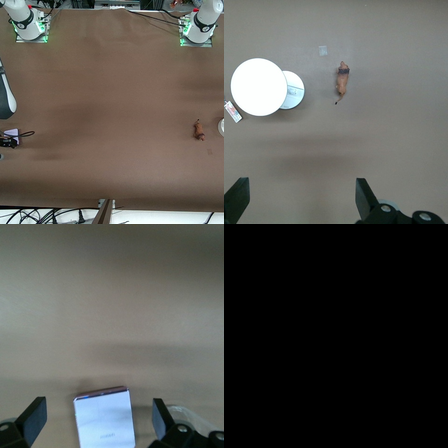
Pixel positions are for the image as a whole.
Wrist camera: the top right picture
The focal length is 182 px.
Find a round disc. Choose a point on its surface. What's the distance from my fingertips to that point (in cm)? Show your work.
Where the fingertips would meet: at (303, 182), depth ≈ 16.4 cm
Round disc: at (258, 87), depth ≈ 37.2 cm
Forward = object depth − fingertip depth = 37.2 − 16.4 = 20.8 cm
Right of the fingertips ≈ -10.6 cm
Down from the fingertips ≈ -11.7 cm
Distance = √(forward² + right² + down²) = √(20.8² + (-10.6)² + (-11.7)²) = 26.1 cm
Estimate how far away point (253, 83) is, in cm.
37.1
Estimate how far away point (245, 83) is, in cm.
37.1
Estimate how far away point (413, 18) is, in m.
0.571
